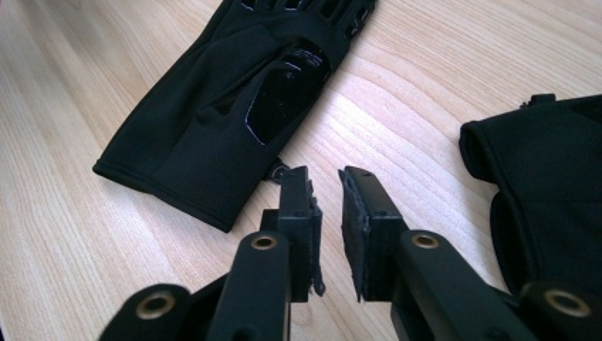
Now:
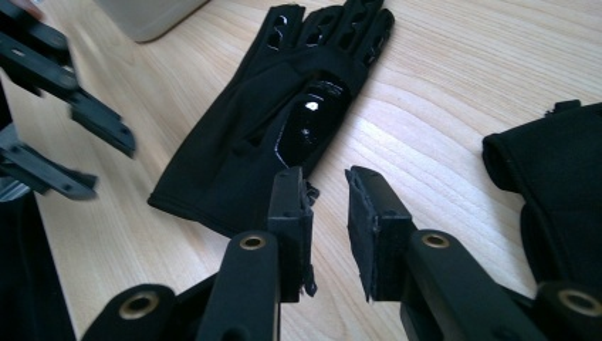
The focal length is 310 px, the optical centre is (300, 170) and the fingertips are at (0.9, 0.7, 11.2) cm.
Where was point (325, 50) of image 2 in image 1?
[305, 16]
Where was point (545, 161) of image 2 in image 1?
[521, 152]
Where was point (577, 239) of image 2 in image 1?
[545, 230]
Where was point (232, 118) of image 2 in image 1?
[197, 81]
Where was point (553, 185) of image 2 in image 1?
[527, 176]
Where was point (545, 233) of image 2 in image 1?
[517, 224]
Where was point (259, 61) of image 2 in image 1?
[231, 21]
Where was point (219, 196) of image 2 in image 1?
[179, 167]
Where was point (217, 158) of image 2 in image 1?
[179, 125]
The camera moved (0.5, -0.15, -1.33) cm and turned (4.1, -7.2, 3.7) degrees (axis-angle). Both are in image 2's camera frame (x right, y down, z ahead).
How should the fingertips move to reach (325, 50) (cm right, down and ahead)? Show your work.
Same point in image 1: (305, 16)
Lens distortion: small
With the camera's turn undone = (305, 16) rotated by (-4.1, 7.2, -3.7) degrees = (334, 40)
Parallax in y = 40 - 50 = -10 px
Pixels from centre = 40 - 170 = -130 px
Depth = (focal length * move down - pixels from centre * move ahead) / parallax = (310 * (-0.15) - (-130) * (-1.33)) / (-10) = (-46.5 - 172.9) / (-10) = -219.4 / (-10) = 21.9 cm
Right of the camera = (x - centre x) * depth / focal length = (325 - 300) * 21.9 / 310 = 1.8 cm
Down from the camera = (y - centre y) * depth / focal length = (50 - 170) * 21.9 / 310 = -8.5 cm
Offset = (right, down, depth) - fingertips = (1.8, -8.5, 21.9) - (0.9, 0.7, 11.2) = (0.9, -9.2, 10.7) cm
Is that point where the fingertips would close? no
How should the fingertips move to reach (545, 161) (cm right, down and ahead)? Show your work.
Same point in image 1: (521, 152)
Lens distortion: small
With the camera's turn undone = (521, 152) rotated by (-4.1, 7.2, -3.7) degrees = (584, 156)
Parallax in x = 584 - 545 = 39 px
Pixels from centre = 584 - 300 = 284 px
Depth = (focal length * move right - pixels from centre * move ahead) / parallax = (310 * 0.5 - 284 * (-1.33)) / 39 = (155 - (-377.72)) / 39 = 532.72 / 39 = 13.7 cm
Right of the camera: about 11.0 cm
Down from the camera: about -0.4 cm
Offset = (right, down, depth) - fingertips = (11.0, -0.4, 13.7) - (0.9, 0.7, 11.2) = (10.1, -1.1, 2.5) cm
Is that point where the fingertips would close? no
